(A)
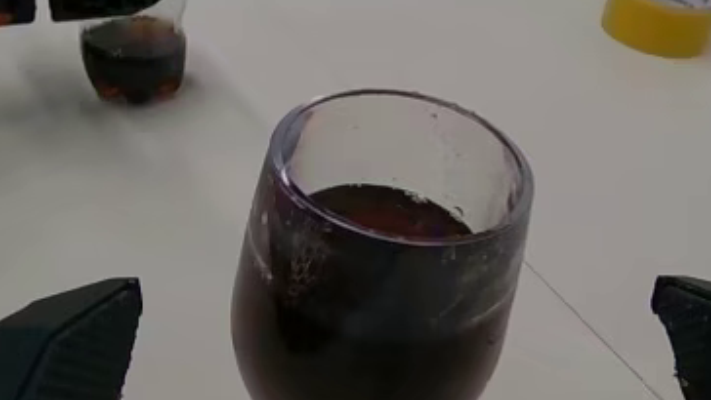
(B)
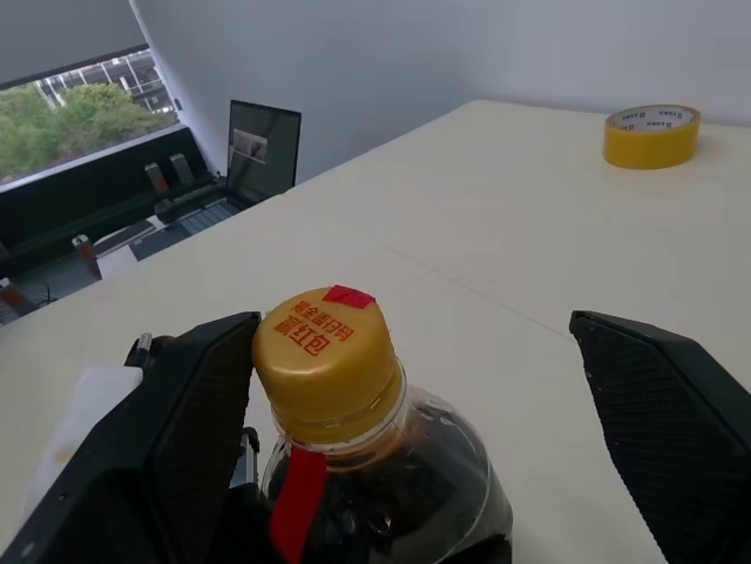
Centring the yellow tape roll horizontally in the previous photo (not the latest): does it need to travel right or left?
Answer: left
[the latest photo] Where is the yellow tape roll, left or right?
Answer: right
